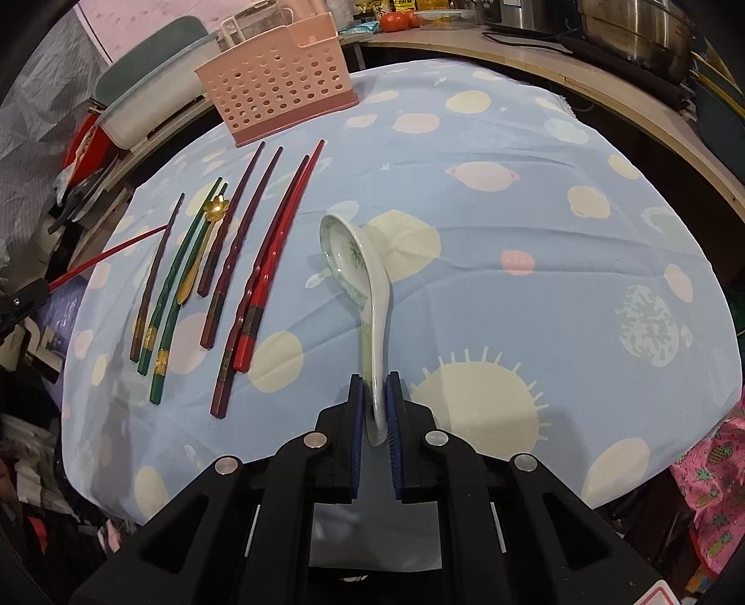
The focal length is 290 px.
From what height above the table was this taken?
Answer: approx. 12.5cm
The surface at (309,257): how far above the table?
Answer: approx. 0.0cm
